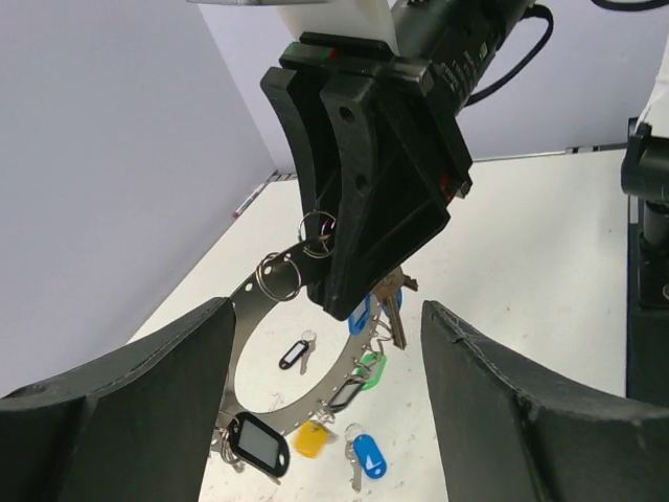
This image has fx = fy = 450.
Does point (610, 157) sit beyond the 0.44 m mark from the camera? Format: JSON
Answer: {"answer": true}
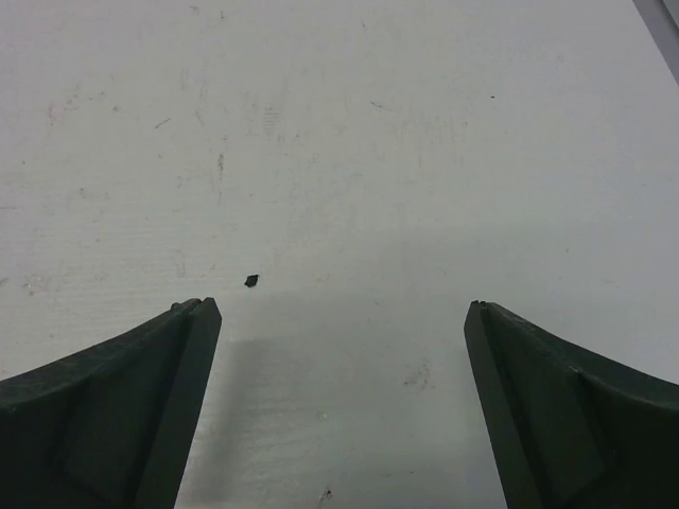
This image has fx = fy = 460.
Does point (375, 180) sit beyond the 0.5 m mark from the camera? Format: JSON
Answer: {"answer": false}
